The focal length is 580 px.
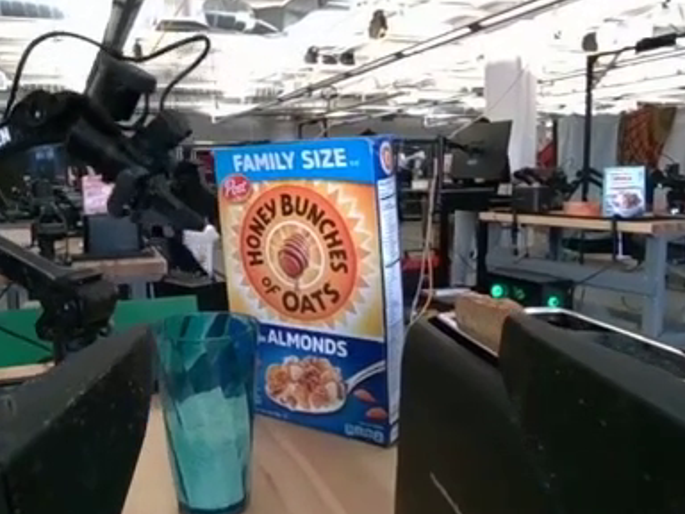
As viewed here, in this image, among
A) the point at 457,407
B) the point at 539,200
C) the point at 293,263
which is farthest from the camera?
the point at 539,200

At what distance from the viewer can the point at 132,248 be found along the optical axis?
2.14 m

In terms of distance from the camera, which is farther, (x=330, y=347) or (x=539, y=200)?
(x=539, y=200)

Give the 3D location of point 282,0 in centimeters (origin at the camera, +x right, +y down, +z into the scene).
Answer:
(-57.9, -245.7, 549.5)

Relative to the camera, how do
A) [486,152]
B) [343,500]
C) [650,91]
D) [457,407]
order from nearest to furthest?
[457,407] → [343,500] → [486,152] → [650,91]

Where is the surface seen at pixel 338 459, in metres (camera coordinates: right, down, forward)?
(-0.006, 0.197, 0.569)

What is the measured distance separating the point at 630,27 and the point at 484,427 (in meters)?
6.06

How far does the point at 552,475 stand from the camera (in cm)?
9.5

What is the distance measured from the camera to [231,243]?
2.079 ft

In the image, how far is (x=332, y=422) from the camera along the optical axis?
62.4 cm

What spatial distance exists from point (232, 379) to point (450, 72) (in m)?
5.78

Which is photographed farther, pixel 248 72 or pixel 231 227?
pixel 248 72

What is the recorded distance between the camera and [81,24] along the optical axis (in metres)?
4.84

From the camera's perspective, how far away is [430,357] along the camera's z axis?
14.14 inches

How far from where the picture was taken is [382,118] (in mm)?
5867

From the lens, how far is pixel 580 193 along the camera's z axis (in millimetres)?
3900

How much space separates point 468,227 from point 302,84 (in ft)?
7.99

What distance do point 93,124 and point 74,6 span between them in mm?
5065

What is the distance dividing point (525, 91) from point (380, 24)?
5.081 feet

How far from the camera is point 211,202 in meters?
0.71

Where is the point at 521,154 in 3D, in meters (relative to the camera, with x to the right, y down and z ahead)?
(1.410, -0.821, 4.849)

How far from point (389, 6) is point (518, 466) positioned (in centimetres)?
582.2
